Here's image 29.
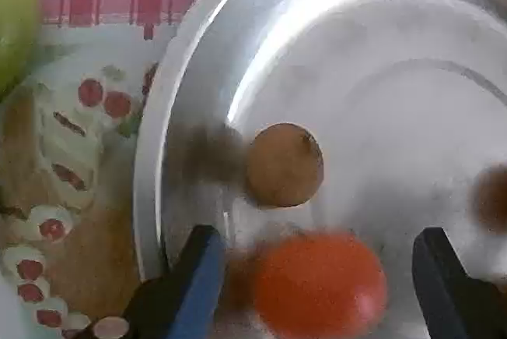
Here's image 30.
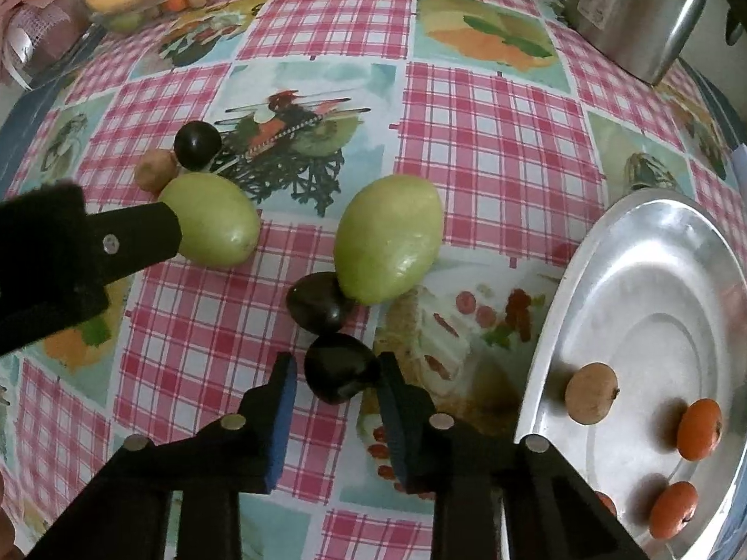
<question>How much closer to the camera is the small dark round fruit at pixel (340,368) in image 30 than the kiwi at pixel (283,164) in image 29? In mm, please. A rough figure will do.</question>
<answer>35</answer>
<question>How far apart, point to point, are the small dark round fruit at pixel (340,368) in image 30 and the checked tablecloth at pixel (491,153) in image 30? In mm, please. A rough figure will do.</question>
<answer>131</answer>
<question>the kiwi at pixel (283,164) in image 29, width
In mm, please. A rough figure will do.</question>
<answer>26</answer>
